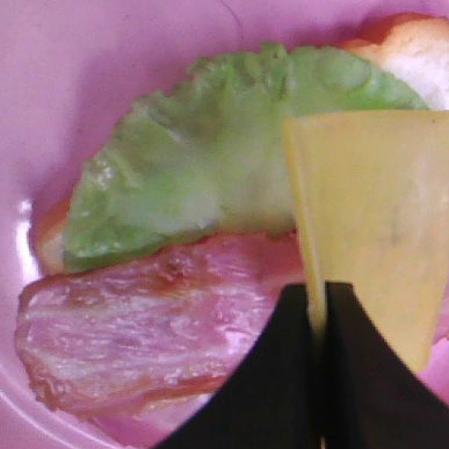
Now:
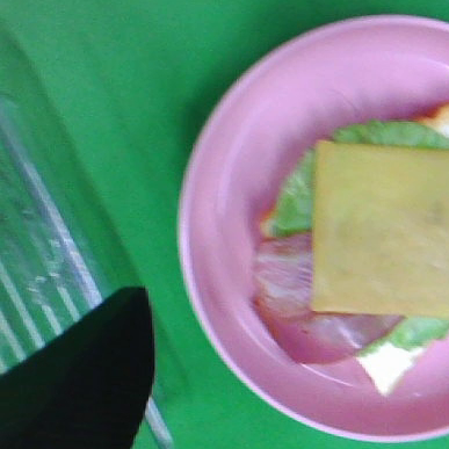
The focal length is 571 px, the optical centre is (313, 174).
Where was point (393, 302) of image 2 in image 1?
hidden
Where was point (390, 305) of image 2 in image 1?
hidden
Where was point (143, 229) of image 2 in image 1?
out of view
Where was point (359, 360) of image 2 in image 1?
hidden
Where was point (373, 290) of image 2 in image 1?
hidden
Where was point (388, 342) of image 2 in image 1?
hidden
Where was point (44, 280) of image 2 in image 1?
out of view
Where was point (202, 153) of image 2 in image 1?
out of view
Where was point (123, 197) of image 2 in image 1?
out of view
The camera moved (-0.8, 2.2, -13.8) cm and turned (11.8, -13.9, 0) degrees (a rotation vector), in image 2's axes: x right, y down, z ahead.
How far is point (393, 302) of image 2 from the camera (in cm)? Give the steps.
Match in image 1: hidden, so can't triangulate
Depth by eye: about 28.4 cm
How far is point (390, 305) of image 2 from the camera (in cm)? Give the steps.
Match in image 1: hidden, so can't triangulate
Depth by eye: about 28.4 cm
